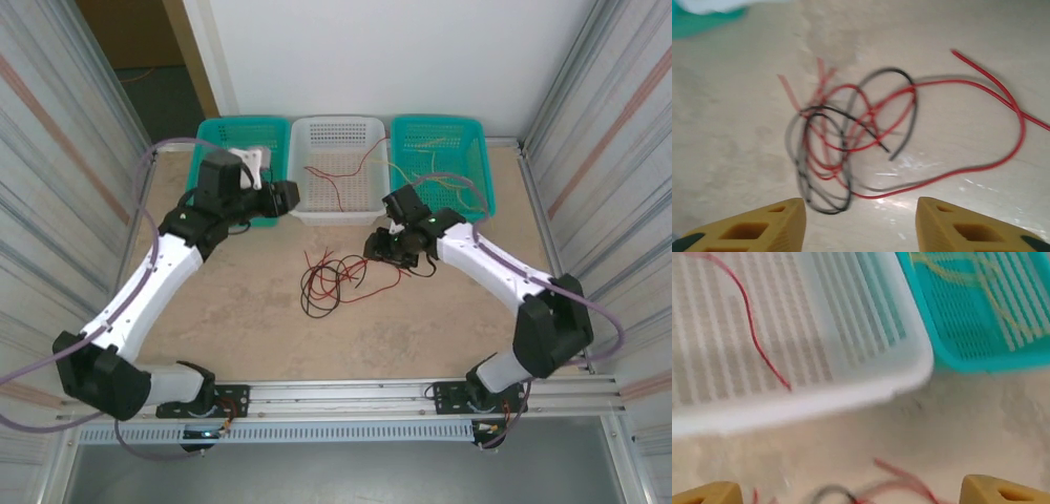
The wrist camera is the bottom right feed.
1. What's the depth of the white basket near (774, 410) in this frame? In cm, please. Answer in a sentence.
Seen from the camera, the white basket near (774, 410) lies at a depth of 28.5 cm.
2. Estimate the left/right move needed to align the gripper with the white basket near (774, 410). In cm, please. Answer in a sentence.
The side-to-side move that centers the gripper on the white basket near (774, 410) is 4.9 cm left.
